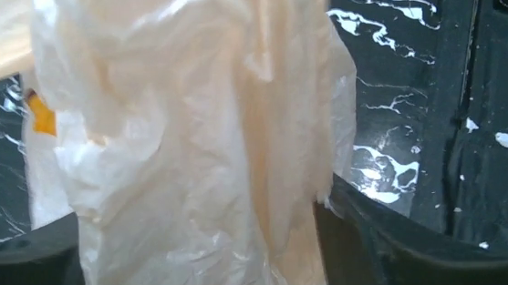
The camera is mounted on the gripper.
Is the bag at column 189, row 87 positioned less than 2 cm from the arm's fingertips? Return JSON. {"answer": false}
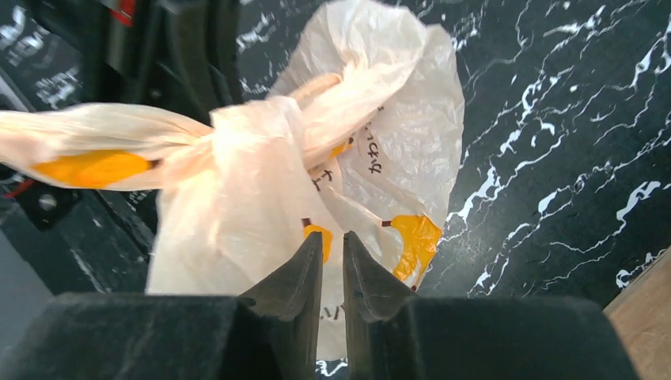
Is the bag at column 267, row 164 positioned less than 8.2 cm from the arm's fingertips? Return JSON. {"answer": true}
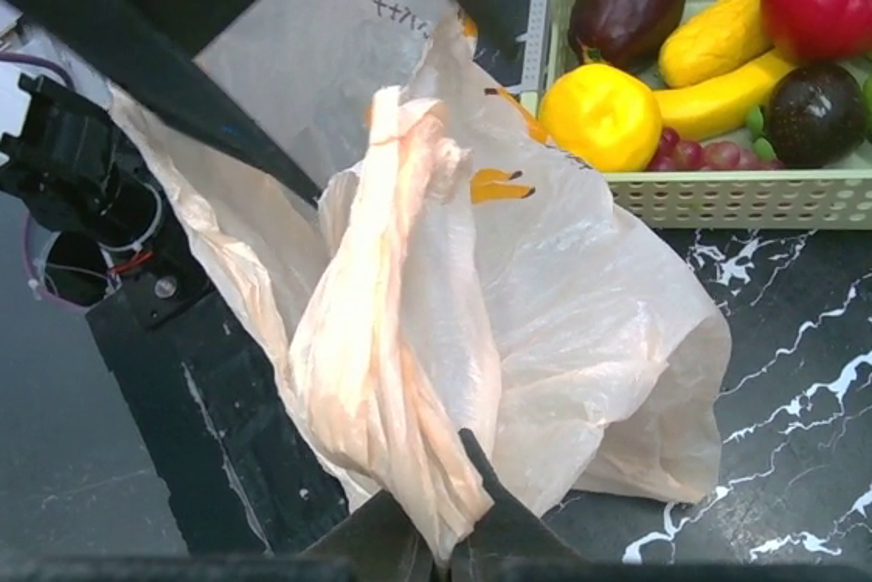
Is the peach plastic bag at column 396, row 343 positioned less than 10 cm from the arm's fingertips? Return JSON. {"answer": true}
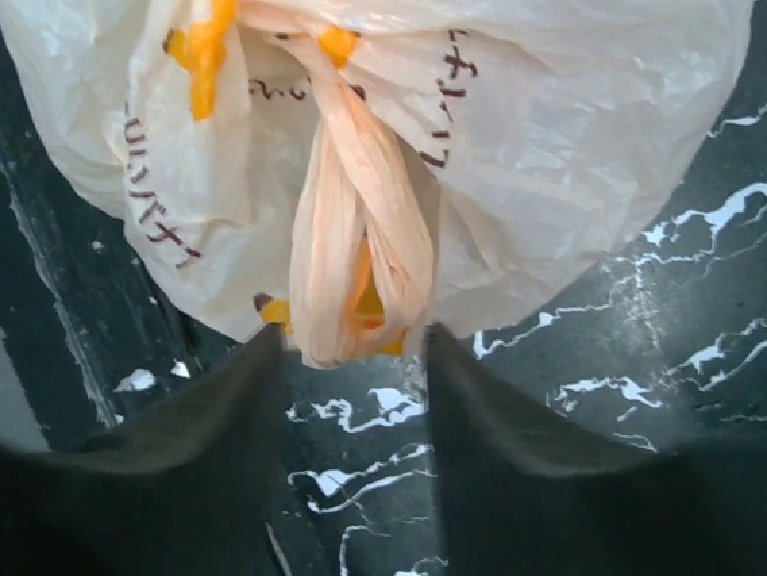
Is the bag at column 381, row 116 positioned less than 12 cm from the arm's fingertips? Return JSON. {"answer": true}
